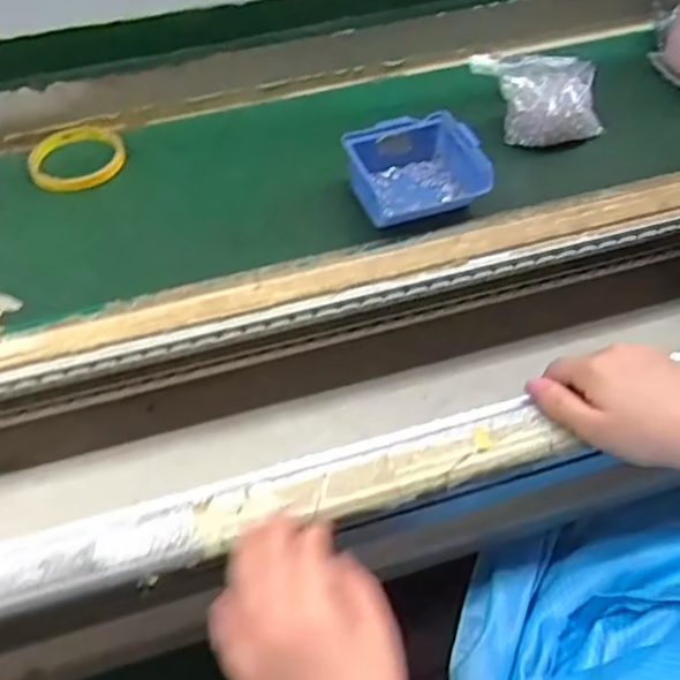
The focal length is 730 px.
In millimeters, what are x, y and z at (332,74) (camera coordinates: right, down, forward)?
(-7, -258, 707)

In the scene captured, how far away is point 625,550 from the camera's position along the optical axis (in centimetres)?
57.8

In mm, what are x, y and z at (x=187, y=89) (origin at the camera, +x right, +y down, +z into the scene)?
(-144, -236, 684)

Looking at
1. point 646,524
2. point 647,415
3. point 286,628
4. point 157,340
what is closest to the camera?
point 286,628

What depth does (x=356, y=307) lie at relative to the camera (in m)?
0.571

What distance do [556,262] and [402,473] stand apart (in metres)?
0.242

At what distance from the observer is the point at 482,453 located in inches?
18.81

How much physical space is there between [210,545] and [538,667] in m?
0.247

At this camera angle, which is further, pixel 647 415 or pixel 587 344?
pixel 587 344

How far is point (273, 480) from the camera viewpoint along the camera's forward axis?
467 millimetres

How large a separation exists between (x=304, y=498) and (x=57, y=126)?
1.424 ft

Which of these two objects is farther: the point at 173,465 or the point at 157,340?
the point at 173,465

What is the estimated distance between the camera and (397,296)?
0.576m

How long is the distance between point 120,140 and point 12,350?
0.796ft

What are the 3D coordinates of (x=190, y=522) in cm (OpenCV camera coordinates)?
(-9.2, 11.3, 44.8)

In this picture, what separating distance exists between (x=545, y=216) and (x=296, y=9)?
1.371 m

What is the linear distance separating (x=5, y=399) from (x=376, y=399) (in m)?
0.295

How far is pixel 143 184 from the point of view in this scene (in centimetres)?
65.4

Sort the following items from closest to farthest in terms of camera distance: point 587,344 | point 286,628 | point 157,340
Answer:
point 286,628 → point 157,340 → point 587,344

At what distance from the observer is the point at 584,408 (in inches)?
18.37

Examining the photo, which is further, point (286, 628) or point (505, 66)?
point (505, 66)

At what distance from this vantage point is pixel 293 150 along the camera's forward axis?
69.1cm

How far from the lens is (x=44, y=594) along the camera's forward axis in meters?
0.428
